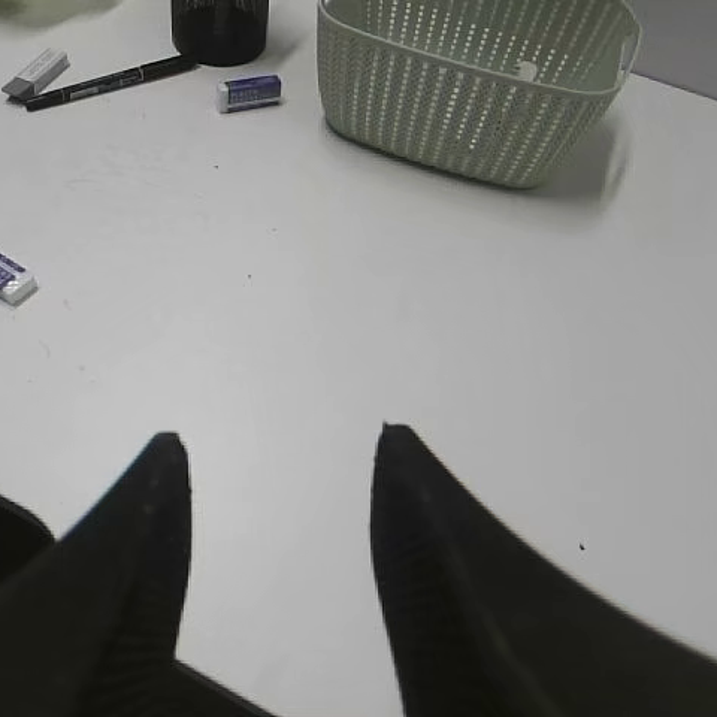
Lateral shift needed to align the end effector with the basket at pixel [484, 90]? I need it in mm. Reply in plain English.
The lateral shift required before the jaws line up with the basket is 132mm to the right.
In the approach direction, what's the distance between the fingertips and the basket? I need it in mm. Reply in plain English.
The axial distance from the jaws to the basket is 379mm.
